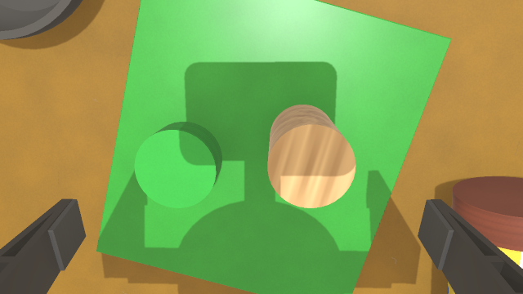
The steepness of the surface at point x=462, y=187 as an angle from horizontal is 90 degrees.
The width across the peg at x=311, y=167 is 3.2 cm.
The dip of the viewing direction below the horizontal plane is 75 degrees.
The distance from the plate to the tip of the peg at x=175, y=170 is 2.0 cm.
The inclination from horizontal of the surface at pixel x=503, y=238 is 36 degrees.
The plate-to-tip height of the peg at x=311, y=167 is 5.1 cm.
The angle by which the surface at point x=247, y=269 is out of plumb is 90 degrees.
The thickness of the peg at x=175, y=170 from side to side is 3.8 cm.
